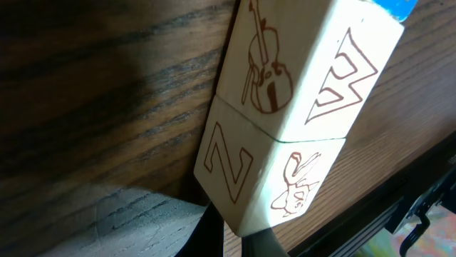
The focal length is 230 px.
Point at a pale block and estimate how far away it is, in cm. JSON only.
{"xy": [260, 175], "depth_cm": 5.6}
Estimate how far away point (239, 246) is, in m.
0.131
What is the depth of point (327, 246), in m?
0.190
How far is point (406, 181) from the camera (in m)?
0.242
